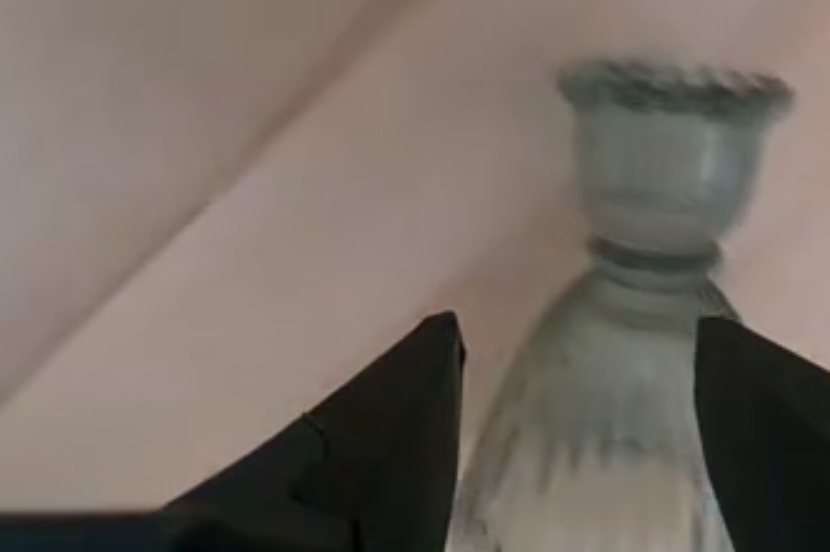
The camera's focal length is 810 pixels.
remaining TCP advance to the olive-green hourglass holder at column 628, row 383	1.6 centimetres.
